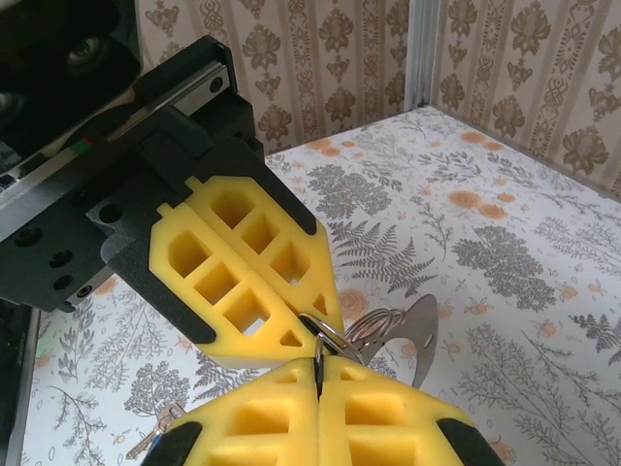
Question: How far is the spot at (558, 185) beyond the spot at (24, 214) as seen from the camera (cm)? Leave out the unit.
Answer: 42.7

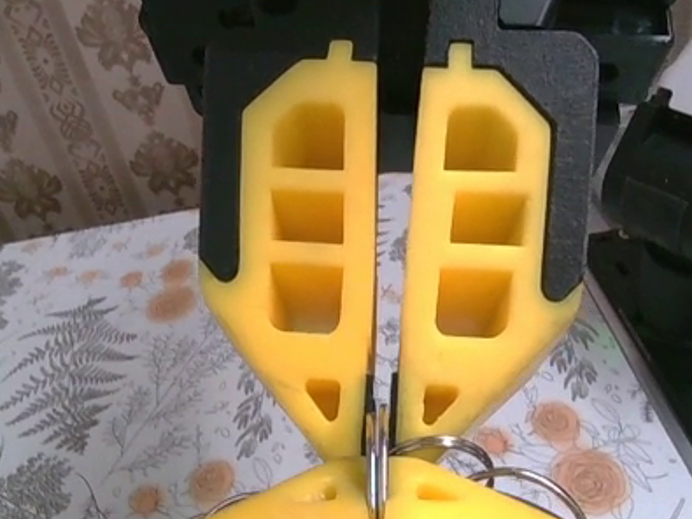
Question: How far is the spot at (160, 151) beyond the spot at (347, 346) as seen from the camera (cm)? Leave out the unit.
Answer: 57.3

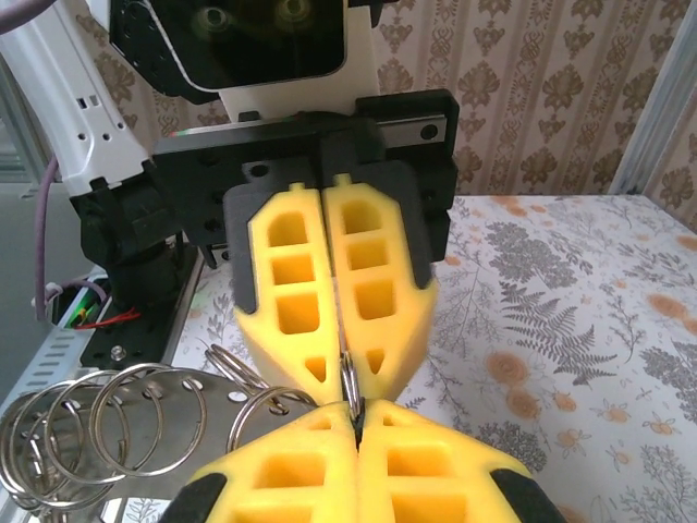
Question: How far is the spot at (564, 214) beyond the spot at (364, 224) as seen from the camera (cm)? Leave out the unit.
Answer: 53.8

